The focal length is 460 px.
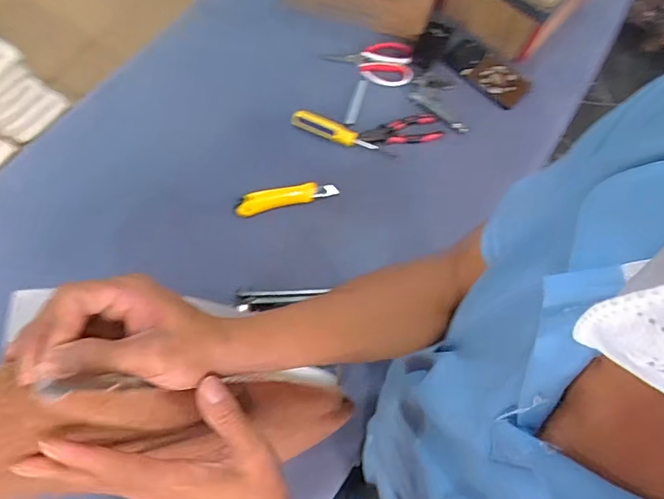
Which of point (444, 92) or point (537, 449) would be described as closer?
point (537, 449)

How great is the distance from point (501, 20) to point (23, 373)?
894 mm

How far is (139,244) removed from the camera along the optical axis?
0.77m

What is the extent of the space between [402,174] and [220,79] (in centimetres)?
38.4

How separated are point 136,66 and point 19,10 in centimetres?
125.0

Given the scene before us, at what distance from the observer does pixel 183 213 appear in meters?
0.79

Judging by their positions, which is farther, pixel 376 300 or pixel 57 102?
pixel 57 102

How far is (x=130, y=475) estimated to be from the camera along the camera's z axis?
28.7cm

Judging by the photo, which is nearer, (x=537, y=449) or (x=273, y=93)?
(x=537, y=449)

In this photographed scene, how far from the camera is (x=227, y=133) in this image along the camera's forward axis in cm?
82.7

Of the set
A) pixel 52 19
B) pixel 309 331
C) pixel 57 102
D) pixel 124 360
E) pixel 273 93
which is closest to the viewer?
pixel 124 360

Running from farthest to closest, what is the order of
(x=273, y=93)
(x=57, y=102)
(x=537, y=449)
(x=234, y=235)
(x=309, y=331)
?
(x=57, y=102), (x=273, y=93), (x=234, y=235), (x=309, y=331), (x=537, y=449)

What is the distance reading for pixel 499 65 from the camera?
878 mm

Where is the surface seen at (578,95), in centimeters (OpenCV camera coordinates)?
(46.9, -29.2, 87.0)

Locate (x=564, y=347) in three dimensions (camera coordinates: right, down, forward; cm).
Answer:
(12.2, 5.1, 24.1)

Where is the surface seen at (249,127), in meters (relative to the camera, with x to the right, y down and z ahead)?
(-0.151, -0.222, 0.833)

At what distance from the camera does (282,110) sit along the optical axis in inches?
33.62

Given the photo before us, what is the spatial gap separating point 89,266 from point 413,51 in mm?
703

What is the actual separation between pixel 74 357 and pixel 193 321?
0.07 m

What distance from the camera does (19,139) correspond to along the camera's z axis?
1.51 metres

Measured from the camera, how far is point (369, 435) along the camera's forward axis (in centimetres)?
61.0

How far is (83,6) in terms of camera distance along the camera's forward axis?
5.820 ft

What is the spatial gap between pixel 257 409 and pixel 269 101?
0.61 metres
